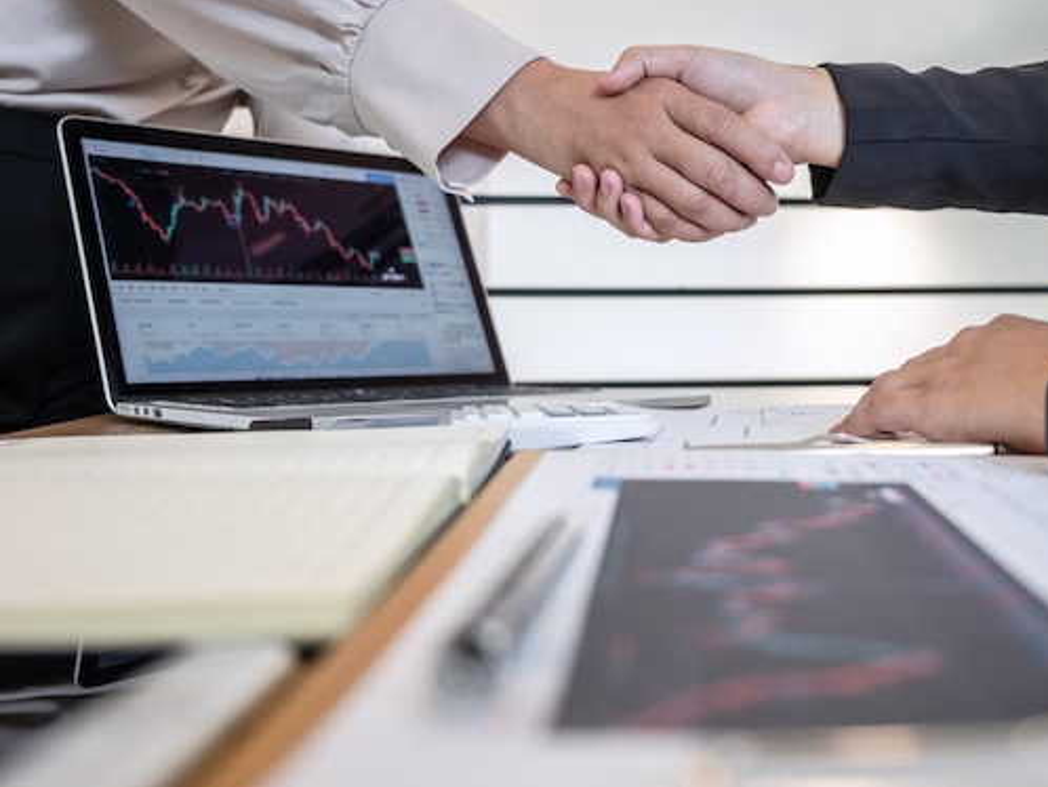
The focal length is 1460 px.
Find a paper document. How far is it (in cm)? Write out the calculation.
Pixel: (790, 430)
Opposite edges: (663, 426), (992, 447)
Apparent span = sqrt((992 - 663)^2 + (447 - 426)^2) = 330 px
Real span: about 17.7 cm
Distance from the camera = focal length * real span / apparent span = 1460 * 17.7 / 330 = 78.3 cm
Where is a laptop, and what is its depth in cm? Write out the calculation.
Pixel: (274, 283)
Opposite edges: (76, 224), (586, 388)
Apparent span = sqrt((586 - 76)^2 + (388 - 224)^2) = 536 px
Real span: about 34.4 cm
Distance from the camera = focal length * real span / apparent span = 1460 * 34.4 / 536 = 93.7 cm
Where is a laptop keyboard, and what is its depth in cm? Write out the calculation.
Pixel: (375, 394)
Opposite edges: (173, 398), (586, 386)
Apparent span = sqrt((586 - 173)^2 + (398 - 386)^2) = 413 px
Real span: about 25.8 cm
Distance from the camera = focal length * real span / apparent span = 1460 * 25.8 / 413 = 91.2 cm
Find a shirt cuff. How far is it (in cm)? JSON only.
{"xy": [432, 81], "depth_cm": 89.5}
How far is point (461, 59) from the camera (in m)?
0.90
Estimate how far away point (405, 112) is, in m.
0.90
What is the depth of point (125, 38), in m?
0.93
